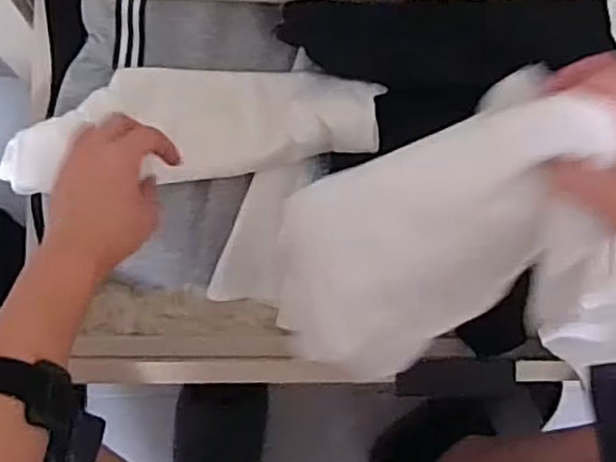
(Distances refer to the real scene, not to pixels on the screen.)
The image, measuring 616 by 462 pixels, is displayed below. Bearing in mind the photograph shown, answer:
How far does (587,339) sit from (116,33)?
19.06 inches

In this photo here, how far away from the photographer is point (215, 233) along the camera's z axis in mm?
621

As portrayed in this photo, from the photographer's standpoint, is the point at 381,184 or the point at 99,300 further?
the point at 99,300

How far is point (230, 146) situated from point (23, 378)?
0.966ft

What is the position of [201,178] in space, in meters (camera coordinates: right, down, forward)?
(-0.093, -0.046, 0.603)

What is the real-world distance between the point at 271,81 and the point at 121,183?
0.711ft

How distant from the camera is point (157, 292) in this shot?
2.160 ft

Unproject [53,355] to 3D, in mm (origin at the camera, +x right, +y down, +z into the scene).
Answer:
(-144, 70, 392)

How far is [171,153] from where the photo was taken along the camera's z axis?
0.520 m

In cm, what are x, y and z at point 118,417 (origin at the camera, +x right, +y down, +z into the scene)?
(-22.6, 22.3, 82.6)

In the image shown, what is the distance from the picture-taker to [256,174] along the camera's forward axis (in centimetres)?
61.3

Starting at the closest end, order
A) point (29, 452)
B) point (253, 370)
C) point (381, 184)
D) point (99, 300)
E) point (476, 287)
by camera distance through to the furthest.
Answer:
point (29, 452) < point (381, 184) < point (476, 287) < point (253, 370) < point (99, 300)

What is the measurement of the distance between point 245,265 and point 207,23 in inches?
8.63

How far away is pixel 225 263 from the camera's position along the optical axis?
62.5 cm

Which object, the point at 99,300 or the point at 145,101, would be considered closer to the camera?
the point at 145,101

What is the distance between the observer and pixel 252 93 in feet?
2.020

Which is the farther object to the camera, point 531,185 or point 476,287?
point 476,287

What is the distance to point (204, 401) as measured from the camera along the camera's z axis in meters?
0.795

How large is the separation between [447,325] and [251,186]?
212 millimetres

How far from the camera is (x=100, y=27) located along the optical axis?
0.597 metres

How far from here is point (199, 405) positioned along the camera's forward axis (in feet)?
2.614

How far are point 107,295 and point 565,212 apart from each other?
43.3cm

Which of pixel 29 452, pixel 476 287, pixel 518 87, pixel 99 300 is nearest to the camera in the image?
pixel 29 452
